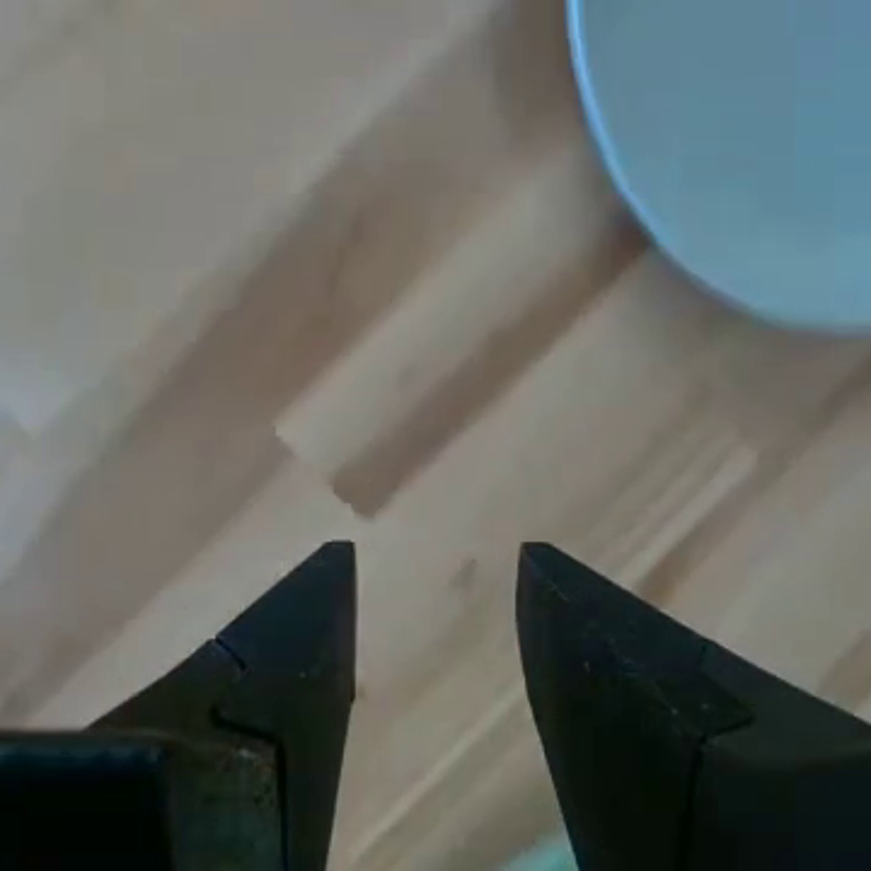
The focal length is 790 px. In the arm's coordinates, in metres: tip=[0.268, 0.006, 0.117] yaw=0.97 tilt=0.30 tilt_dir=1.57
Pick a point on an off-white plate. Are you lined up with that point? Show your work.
Off-white plate: at (845, 141)
Spot straight below the gripper: (303, 429)
Offset right in the picture ≈ 0.180 m
Offset up in the picture ≈ 0.089 m
Picture right, in the arm's axes = (cos(yaw), sin(yaw)) = (cos(0.97), sin(0.97)) = (0.565, 0.825)
Picture up, in the arm's axes = (-sin(yaw), cos(yaw)) = (-0.825, 0.565)
Move = offset right × picture right + offset up × picture up = 0.180 × (0.565, 0.825) + 0.089 × (-0.825, 0.565) = (0.028, 0.199) m
Target = tip + move = (0.268, 0.006) + (0.028, 0.199) = (0.296, 0.205) m
Distance to move = √(0.028² + 0.199²) = 0.201 m
Lined up (within 0.02 m)? 0.201 ≥ 0.02, so no
